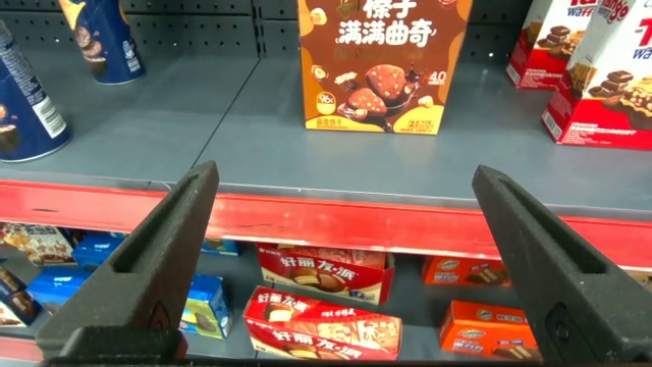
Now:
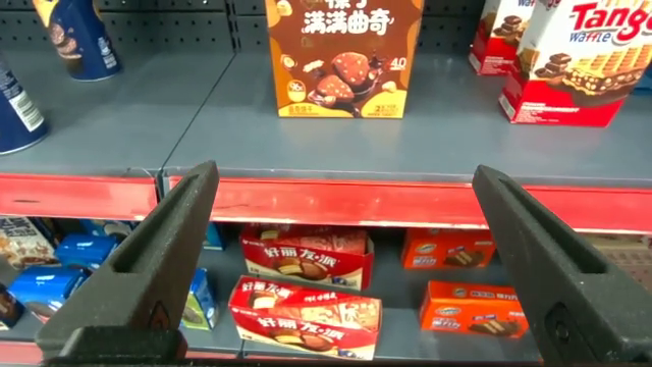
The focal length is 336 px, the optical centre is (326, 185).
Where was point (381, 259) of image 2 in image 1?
[400, 273]
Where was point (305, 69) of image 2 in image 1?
[336, 81]
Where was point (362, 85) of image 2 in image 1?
[396, 99]
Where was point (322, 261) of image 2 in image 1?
[340, 273]
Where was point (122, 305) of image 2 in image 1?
on the gripper
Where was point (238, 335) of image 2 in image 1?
[252, 346]
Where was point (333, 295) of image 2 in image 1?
[351, 311]
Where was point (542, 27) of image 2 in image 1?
[602, 41]
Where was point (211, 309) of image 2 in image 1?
[225, 318]
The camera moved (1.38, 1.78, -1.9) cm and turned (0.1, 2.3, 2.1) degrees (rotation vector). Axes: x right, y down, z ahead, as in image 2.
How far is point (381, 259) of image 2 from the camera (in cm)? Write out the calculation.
Match in image 1: (400, 273)
Lens distortion: small
Corrected for the turn = (400, 273) rotated by (-0.1, -2.3, -2.1) degrees = (389, 270)
Shift in y = 270 − 259 = 11 px
Pixels from centre = 270 − 185 = 85 px
Depth = (focal length × move down − pixels from centre × move ahead) / shift = (336 × 1.78 − 85 × (-1.9)) / 11 = (598.08 − (-161.5)) / 11 = 759.58 / 11 = 69.1 cm
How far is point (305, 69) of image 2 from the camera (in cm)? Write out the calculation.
Match in image 1: (336, 81)
Lens distortion: small
Corrected for the turn = (336, 81) rotated by (-0.1, -2.3, -2.1) degrees = (319, 82)
Shift in x = 319 − 305 = 14 px
Pixels from centre = 319 − 326 = -7 px
Depth = (focal length × move right − pixels from centre × move ahead) / shift = (336 × 1.38 − (-7) × (-1.9)) / 14 = (463.68 − 13.3) / 14 = 450.38 / 14 = 32.2 cm
